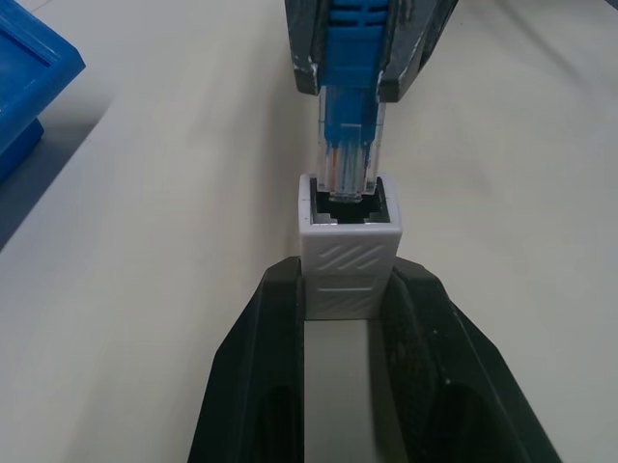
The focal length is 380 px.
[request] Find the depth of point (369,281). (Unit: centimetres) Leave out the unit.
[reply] 8.3
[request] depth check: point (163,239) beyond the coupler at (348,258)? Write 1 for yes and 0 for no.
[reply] 1
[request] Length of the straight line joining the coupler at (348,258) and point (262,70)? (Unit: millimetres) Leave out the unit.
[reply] 150
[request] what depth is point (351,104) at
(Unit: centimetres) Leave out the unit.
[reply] 7.0
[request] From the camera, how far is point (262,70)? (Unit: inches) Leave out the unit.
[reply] 7.7
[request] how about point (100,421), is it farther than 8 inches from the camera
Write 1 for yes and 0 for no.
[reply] 0
